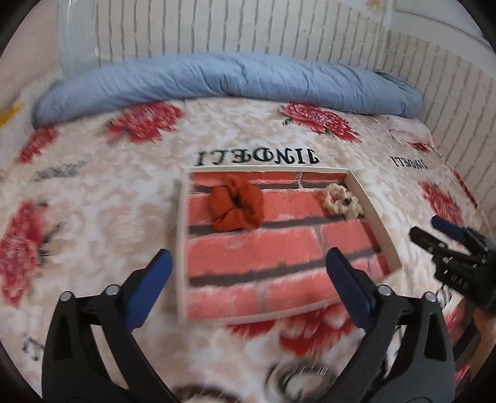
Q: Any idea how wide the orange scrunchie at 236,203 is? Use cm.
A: 7.8cm
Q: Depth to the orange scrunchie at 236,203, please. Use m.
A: 0.276m
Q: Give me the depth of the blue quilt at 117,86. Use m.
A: 0.491m
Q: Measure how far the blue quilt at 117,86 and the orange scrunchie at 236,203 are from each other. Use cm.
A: 65.6cm
